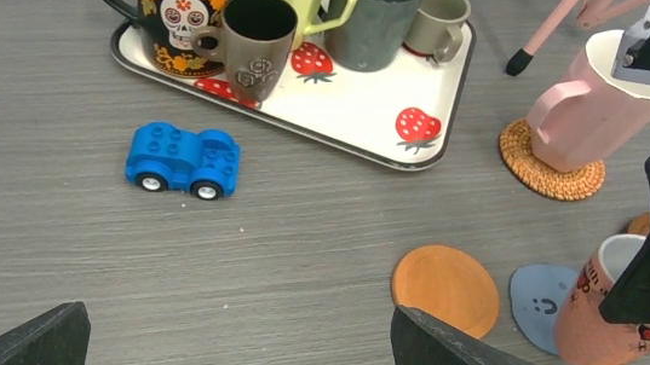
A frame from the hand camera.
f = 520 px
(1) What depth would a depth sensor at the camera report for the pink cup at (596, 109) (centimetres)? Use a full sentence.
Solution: The depth of the pink cup at (596, 109) is 43.2 cm.
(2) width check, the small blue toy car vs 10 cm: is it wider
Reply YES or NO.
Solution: NO
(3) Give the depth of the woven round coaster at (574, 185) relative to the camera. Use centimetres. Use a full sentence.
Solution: The distance between the lens and the woven round coaster at (574, 185) is 50.7 cm.
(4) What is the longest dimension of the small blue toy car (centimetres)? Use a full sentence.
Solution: Physically, the small blue toy car is about 9.2 cm in length.
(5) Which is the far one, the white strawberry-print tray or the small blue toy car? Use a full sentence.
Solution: In terms of distance to the camera, between the white strawberry-print tray and the small blue toy car the larger belongs to the white strawberry-print tray.
